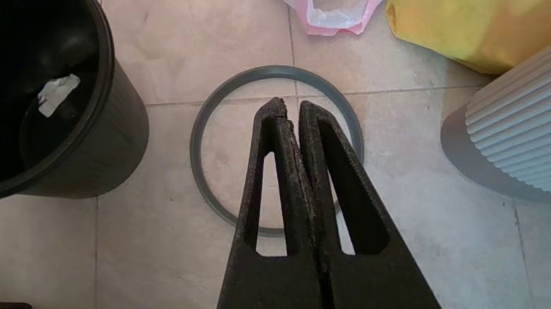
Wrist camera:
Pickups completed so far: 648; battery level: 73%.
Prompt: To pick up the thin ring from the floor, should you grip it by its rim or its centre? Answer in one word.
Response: Rim

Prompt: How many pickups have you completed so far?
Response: You have completed 648 pickups so far.

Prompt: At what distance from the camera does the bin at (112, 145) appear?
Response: approx. 50.5 centimetres

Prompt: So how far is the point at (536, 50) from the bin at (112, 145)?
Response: approx. 50.1 centimetres

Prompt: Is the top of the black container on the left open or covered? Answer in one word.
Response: Open

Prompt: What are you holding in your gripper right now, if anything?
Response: You aren't holding anything; your gripper is empty.

